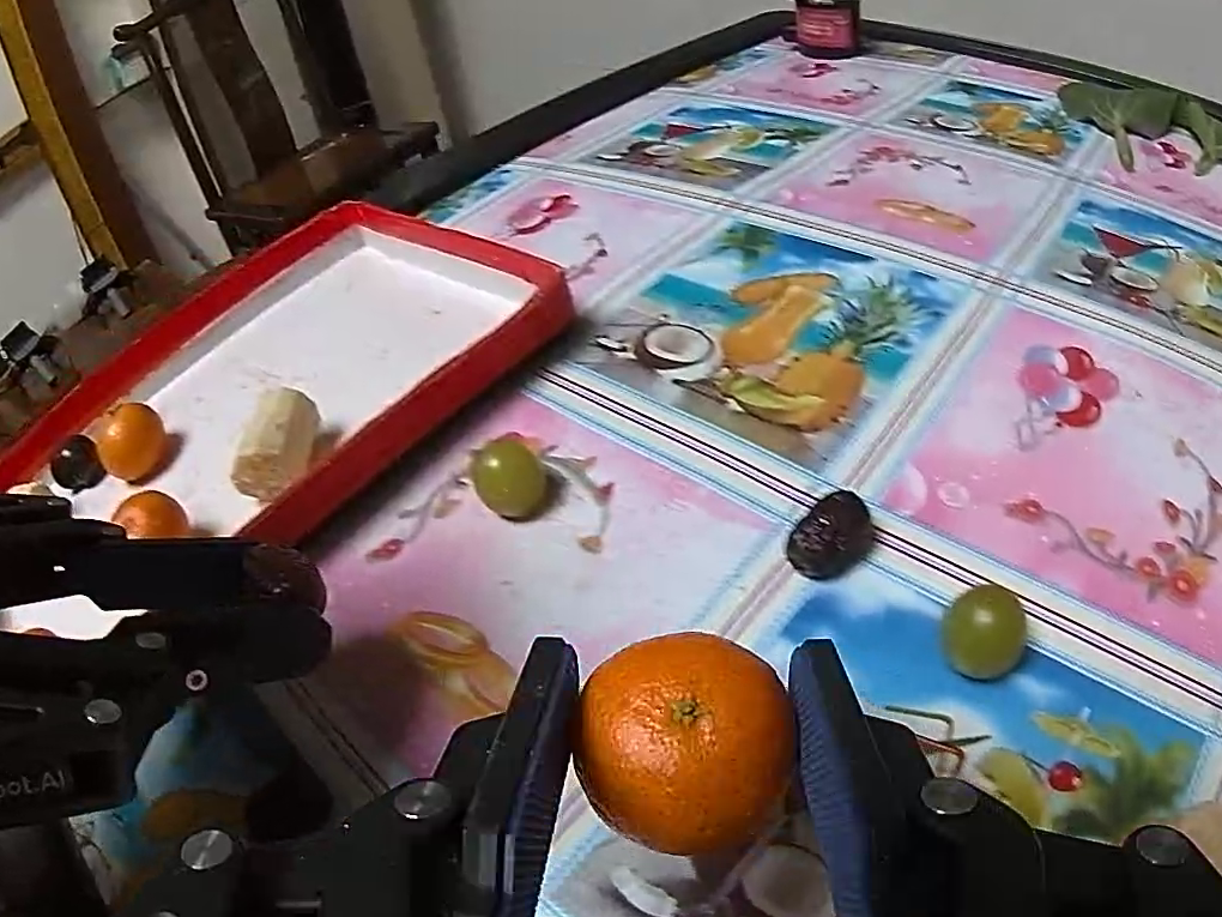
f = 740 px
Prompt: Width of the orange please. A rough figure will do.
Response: 33 millimeters

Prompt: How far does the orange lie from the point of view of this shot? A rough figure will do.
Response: 102 millimeters

